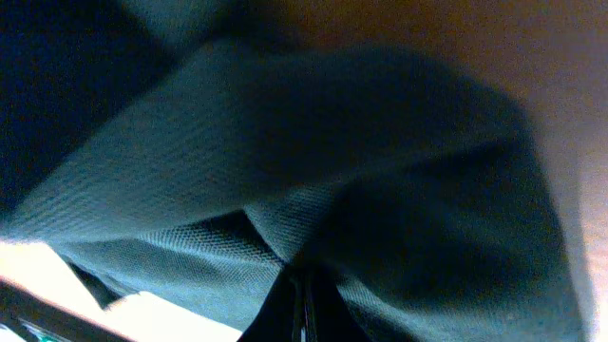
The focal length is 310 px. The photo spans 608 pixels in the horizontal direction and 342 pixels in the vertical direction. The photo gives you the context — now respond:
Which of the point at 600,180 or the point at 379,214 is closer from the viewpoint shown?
the point at 600,180

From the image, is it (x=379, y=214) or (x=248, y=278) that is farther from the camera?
(x=248, y=278)

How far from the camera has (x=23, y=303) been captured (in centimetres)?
29.2

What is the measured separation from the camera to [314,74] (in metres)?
0.071

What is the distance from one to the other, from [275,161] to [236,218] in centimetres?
3.4

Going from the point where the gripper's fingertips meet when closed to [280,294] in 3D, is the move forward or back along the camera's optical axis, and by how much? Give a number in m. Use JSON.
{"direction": "back", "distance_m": 0.023}

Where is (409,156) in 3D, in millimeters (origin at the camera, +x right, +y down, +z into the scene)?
(26, -3, 73)

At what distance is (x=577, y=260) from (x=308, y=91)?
0.256ft

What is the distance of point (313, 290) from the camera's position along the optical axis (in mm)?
74

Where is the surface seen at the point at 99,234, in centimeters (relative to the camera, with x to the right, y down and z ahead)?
(-6.5, 2.1, 9.9)

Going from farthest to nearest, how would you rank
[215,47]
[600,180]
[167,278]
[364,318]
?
[167,278], [364,318], [215,47], [600,180]

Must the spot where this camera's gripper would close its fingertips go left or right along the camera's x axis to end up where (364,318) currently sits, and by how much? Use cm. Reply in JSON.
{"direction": "right", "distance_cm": 2.3}

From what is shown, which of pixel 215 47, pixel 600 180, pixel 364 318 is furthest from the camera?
pixel 364 318

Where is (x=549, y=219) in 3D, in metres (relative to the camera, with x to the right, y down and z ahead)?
(0.059, 0.012, 0.072)

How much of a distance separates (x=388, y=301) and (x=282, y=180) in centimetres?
5.8

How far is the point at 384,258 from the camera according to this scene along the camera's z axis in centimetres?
9.5

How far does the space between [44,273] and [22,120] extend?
18.9 cm

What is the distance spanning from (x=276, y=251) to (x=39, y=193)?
74mm

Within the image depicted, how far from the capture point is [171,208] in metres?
0.088

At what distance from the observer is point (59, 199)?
91 mm

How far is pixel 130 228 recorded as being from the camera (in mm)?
95

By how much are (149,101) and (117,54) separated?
2.2cm

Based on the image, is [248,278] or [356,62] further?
[248,278]

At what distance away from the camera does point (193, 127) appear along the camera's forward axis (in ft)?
0.259

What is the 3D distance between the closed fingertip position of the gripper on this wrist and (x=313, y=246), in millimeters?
12

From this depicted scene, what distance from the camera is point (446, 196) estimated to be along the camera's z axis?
7.9 cm

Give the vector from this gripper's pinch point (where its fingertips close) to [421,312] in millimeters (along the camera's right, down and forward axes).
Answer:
(40, 12, 5)
